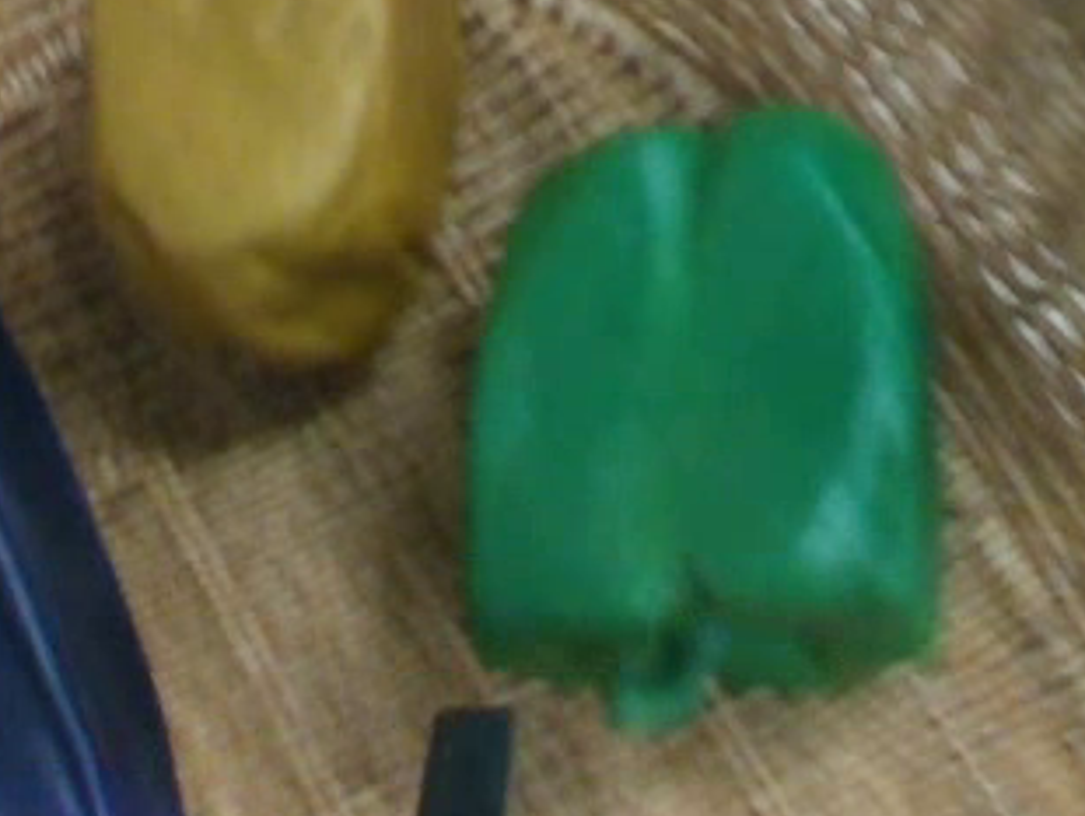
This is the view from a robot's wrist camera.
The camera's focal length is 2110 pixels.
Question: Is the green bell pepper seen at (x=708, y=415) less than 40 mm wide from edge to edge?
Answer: No

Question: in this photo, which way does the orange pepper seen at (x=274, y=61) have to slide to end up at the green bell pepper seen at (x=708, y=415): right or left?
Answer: Right

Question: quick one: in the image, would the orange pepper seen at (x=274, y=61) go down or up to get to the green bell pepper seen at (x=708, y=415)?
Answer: Down

